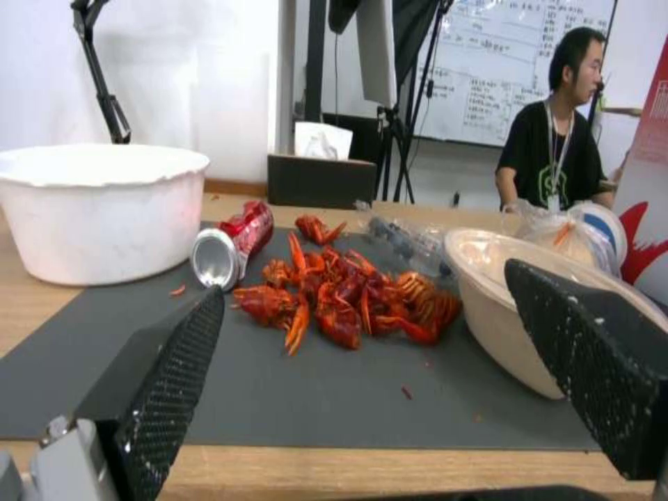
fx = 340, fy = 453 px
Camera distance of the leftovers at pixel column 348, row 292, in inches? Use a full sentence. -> From the lens, the leftovers at pixel column 348, row 292 is about 13.9 in away.
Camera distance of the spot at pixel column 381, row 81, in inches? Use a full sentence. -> From the lens, the spot at pixel column 381, row 81 is about 52.0 in away.
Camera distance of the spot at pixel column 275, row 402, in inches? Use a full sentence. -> From the lens, the spot at pixel column 275, row 402 is about 9.9 in away.
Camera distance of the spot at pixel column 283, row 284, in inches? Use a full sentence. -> From the lens, the spot at pixel column 283, row 284 is about 15.1 in away.
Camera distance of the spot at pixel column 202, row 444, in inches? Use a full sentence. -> From the lens, the spot at pixel column 202, row 444 is about 8.5 in away.
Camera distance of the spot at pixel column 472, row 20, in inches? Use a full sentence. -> From the lens, the spot at pixel column 472, row 20 is about 92.8 in away.
